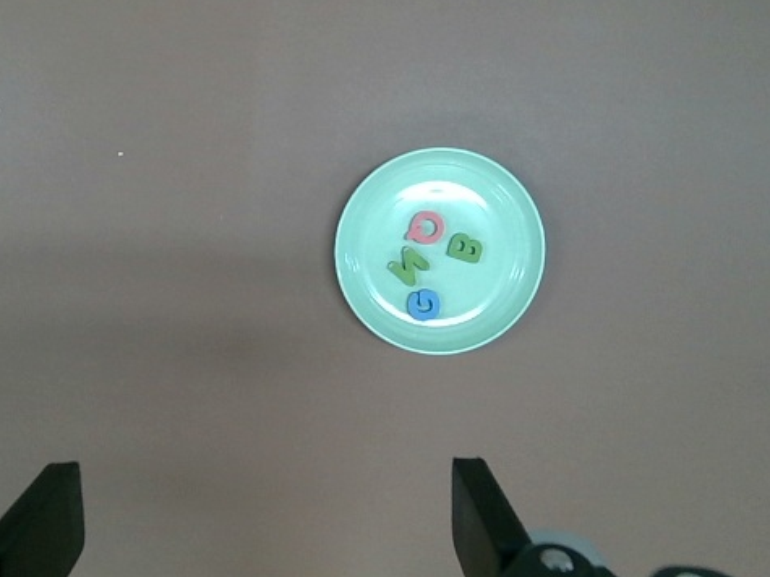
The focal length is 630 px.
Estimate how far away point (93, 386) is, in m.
0.654
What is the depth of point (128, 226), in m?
0.635
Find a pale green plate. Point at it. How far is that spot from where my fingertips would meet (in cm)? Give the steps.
Where the fingertips would meet: at (267, 470), depth ≈ 16.4 cm
Pale green plate: at (440, 247), depth ≈ 61.4 cm
Forward = object depth − fingertip depth = 61.4 − 16.4 = 45.0 cm
Right of the fingertips ≈ 13.9 cm
Down from the fingertips ≈ -5.5 cm
Distance = √(forward² + right² + down²) = √(45.0² + 13.9² + (-5.5)²) = 47.4 cm
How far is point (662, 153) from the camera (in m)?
0.597
